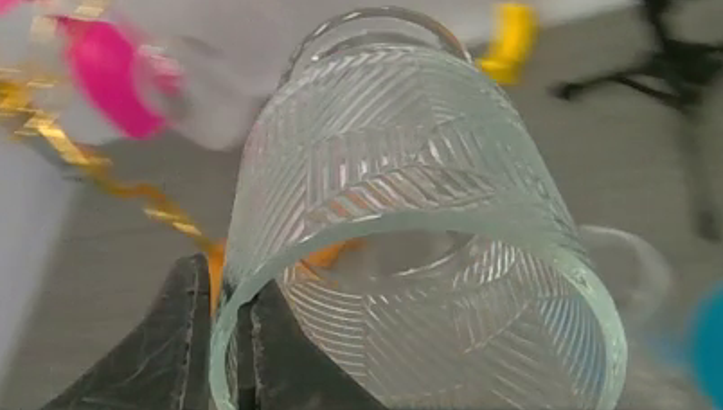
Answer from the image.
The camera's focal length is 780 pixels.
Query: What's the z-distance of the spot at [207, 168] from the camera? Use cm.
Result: 90.2 centimetres
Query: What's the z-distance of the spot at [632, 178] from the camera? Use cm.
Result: 62.8 centimetres
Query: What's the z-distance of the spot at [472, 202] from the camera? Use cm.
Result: 12.7 centimetres
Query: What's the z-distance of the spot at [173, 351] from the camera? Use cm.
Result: 9.7 centimetres
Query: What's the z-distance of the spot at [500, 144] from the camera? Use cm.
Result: 14.4 centimetres
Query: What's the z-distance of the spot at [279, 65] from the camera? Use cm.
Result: 90.3 centimetres
